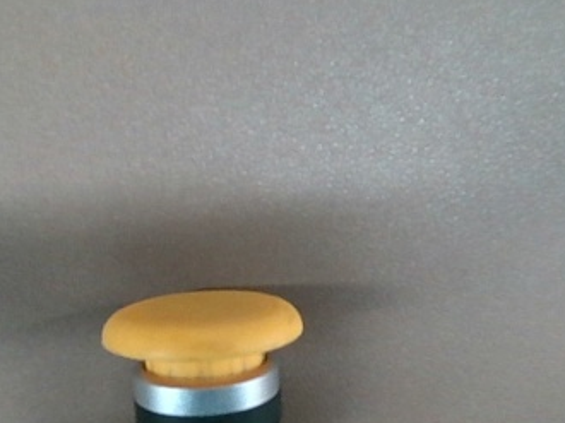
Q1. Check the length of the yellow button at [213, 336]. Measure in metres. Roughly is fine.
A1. 0.04

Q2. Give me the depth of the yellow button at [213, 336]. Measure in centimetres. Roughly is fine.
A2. 12

